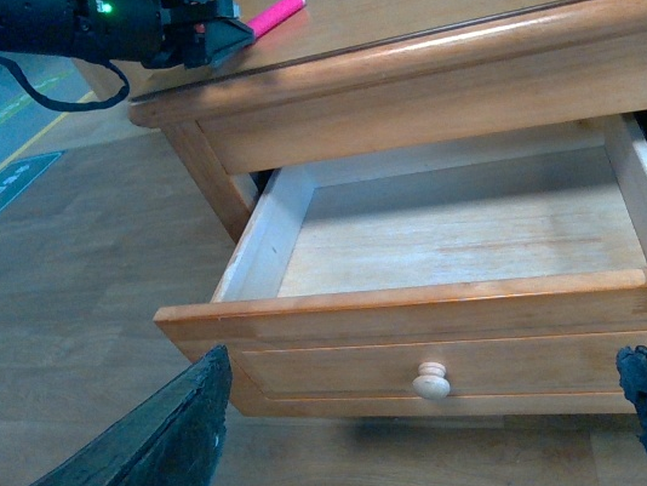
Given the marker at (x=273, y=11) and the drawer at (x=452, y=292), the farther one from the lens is the marker.
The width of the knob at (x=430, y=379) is 2.3 cm.
